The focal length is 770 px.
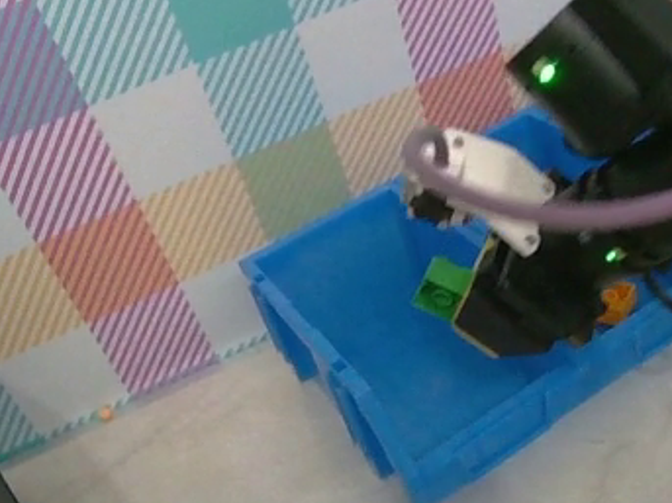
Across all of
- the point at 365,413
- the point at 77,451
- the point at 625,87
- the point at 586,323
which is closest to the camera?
the point at 625,87

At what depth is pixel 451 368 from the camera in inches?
24.23

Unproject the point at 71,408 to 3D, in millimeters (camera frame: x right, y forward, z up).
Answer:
(-243, 720, -145)

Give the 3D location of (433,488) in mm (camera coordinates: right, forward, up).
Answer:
(63, 485, -151)

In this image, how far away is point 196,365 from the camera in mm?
742

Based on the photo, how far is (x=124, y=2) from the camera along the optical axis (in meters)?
0.582

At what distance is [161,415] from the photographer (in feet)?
2.222

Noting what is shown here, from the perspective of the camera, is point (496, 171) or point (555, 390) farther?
point (555, 390)

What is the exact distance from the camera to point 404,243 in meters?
0.676

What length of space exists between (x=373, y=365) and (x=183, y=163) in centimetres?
23.2

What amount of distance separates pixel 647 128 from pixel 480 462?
263 mm

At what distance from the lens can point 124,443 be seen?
0.662 meters

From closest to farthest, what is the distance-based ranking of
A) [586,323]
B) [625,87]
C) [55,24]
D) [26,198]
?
1. [625,87]
2. [586,323]
3. [55,24]
4. [26,198]

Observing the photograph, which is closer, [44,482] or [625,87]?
[625,87]

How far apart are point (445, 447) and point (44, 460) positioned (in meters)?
0.375

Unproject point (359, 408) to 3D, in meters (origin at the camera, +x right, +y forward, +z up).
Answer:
(0.016, 0.490, -0.100)

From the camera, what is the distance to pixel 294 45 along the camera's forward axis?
637 mm

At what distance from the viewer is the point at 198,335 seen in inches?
28.74

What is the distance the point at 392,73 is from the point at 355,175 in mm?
97

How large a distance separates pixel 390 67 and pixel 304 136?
9.6 centimetres

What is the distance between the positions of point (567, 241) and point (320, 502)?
0.281 metres

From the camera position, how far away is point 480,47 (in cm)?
68.9
